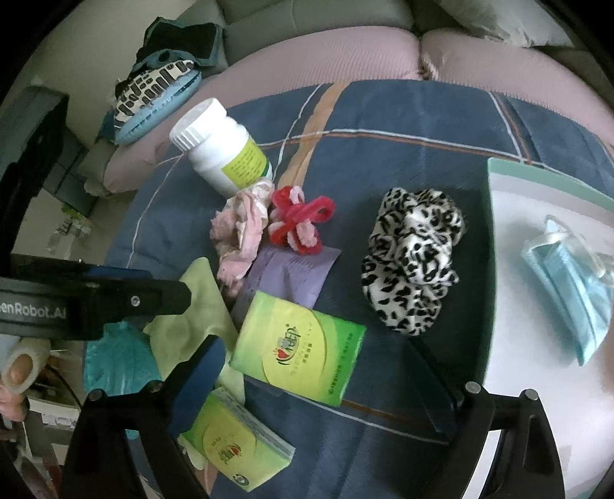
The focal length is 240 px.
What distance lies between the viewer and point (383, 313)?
4.36 inches

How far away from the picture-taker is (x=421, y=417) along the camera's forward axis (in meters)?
0.103

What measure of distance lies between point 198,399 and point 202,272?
0.096 meters

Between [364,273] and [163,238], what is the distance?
23.9cm

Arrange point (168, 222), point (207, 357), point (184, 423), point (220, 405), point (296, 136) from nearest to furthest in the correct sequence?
point (184, 423), point (207, 357), point (220, 405), point (296, 136), point (168, 222)

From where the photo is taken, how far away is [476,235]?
12.6cm

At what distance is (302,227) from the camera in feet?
0.493

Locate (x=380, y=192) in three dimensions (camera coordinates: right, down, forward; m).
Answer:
(0.050, -0.057, 0.161)

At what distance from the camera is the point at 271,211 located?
168mm

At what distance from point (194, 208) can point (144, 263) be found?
9.9 centimetres

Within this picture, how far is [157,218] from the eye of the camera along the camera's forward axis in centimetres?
26.0

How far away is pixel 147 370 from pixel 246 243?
0.104 m

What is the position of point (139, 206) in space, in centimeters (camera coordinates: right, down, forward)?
(-28.1, -10.6, 30.2)

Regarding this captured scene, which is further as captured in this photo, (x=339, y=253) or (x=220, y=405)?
(x=339, y=253)

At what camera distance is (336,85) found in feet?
0.817

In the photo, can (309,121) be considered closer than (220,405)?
No

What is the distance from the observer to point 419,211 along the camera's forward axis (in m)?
0.116

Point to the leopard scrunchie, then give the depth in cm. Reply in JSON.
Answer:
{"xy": [413, 260], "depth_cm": 10.1}
